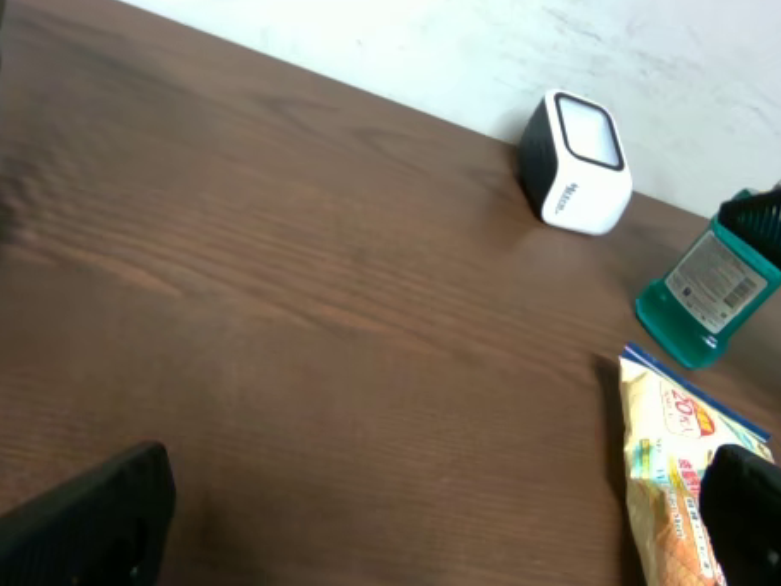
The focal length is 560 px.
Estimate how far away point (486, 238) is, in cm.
46.5
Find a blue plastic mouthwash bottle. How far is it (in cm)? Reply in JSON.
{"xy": [694, 306], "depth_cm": 42.1}
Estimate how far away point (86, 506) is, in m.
0.072
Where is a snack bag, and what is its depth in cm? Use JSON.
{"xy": [679, 424], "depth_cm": 32.1}
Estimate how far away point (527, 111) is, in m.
0.613
